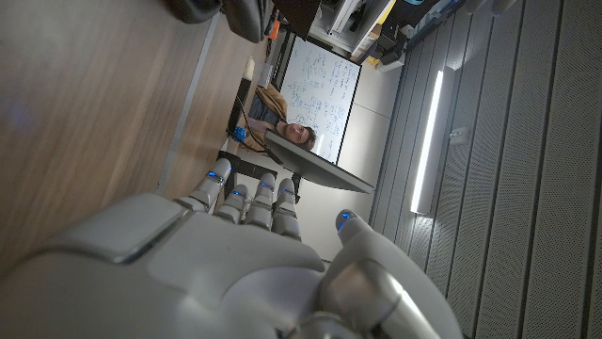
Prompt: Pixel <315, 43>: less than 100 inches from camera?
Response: yes

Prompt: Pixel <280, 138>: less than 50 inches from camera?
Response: yes

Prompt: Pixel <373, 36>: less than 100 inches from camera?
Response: yes

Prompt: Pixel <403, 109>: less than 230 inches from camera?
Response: yes

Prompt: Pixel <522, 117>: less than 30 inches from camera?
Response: no

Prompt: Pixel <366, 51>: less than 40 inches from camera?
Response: no

